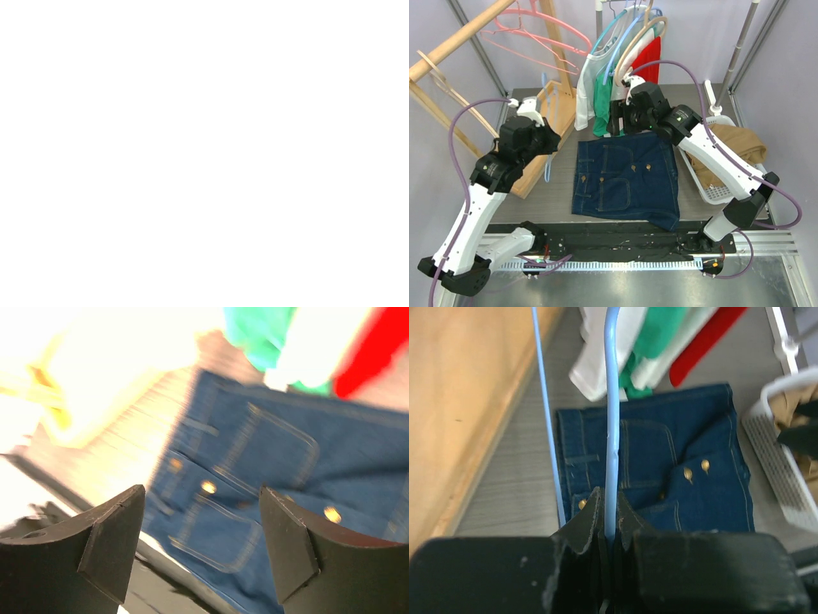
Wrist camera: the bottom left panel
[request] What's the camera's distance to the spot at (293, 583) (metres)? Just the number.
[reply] 0.091
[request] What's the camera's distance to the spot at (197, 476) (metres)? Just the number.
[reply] 0.453
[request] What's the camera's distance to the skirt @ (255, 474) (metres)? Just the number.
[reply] 0.430
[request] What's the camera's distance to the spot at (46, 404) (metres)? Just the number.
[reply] 0.527
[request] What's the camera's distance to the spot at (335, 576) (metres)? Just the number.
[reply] 0.062
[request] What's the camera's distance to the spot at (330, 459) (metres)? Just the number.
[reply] 0.395
